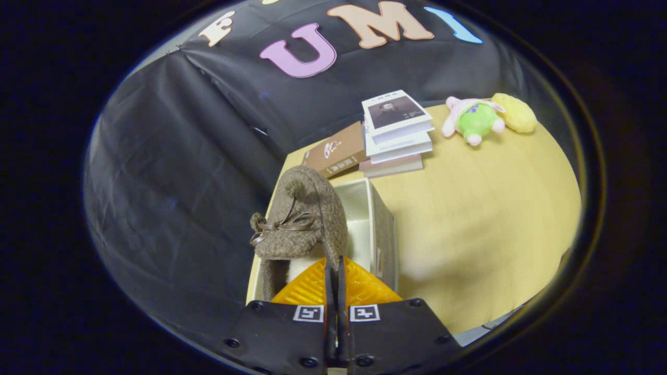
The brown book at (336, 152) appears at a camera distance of 0.50 m.
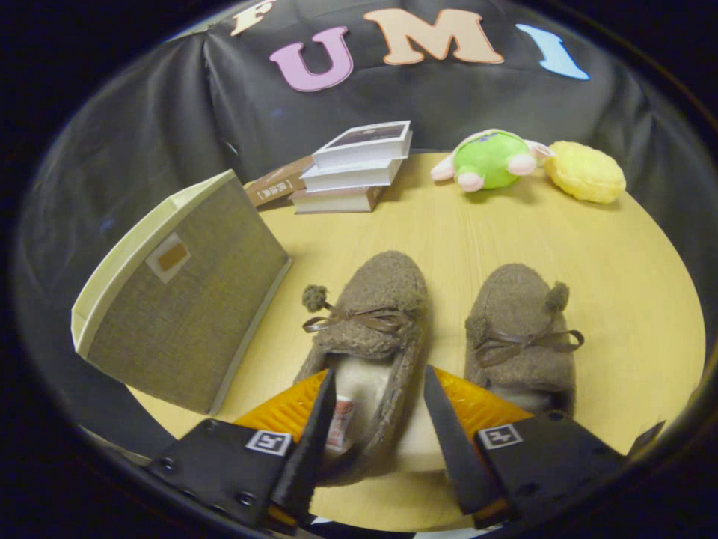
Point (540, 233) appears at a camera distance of 0.27 m.
